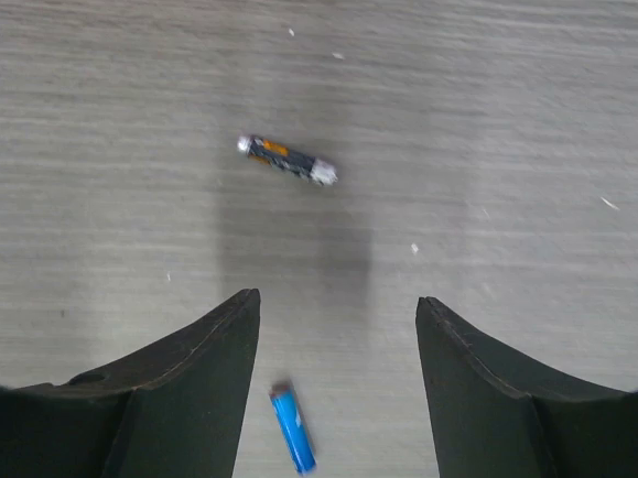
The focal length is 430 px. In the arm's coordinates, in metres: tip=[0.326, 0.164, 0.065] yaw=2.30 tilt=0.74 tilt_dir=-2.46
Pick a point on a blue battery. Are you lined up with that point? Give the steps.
Blue battery: at (292, 426)
Where the gripper would land if lowered vertically: (333, 277)
Error right in the picture ≈ -0.019 m
Error up in the picture ≈ -0.069 m
Picture right, in the arm's axes = (cos(yaw), sin(yaw)) = (cos(2.30), sin(2.30)) = (-0.666, 0.746)
Picture up, in the arm's axes = (-sin(yaw), cos(yaw)) = (-0.746, -0.666)
Move = error right × picture right + error up × picture up = -0.019 × (-0.666, 0.746) + (-0.069) × (-0.746, -0.666) = (0.064, 0.032) m
Target = tip + move = (0.326, 0.164) + (0.064, 0.032) = (0.390, 0.196) m
Distance to move = √(0.064² + 0.032²) = 0.072 m
Lined up (within 0.02 m)? 0.072 ≥ 0.02, so no
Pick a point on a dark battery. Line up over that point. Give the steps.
Dark battery: at (287, 159)
Where the gripper would land if lowered vertically: (333, 277)
Error right in the picture ≈ -0.020 m
Error up in the picture ≈ 0.053 m
Picture right, in the arm's axes = (cos(yaw), sin(yaw)) = (cos(2.30), sin(2.30)) = (-0.666, 0.746)
Picture up, in the arm's axes = (-sin(yaw), cos(yaw)) = (-0.746, -0.666)
Move = error right × picture right + error up × picture up = -0.020 × (-0.666, 0.746) + 0.053 × (-0.746, -0.666) = (-0.026, -0.050) m
Target = tip + move = (0.326, 0.164) + (-0.026, -0.050) = (0.300, 0.114) m
Distance to move = √((-0.026)² + (-0.050)²) = 0.056 m
Lined up to begin with (within 0.02 m)? 0.056 ≥ 0.02, so no
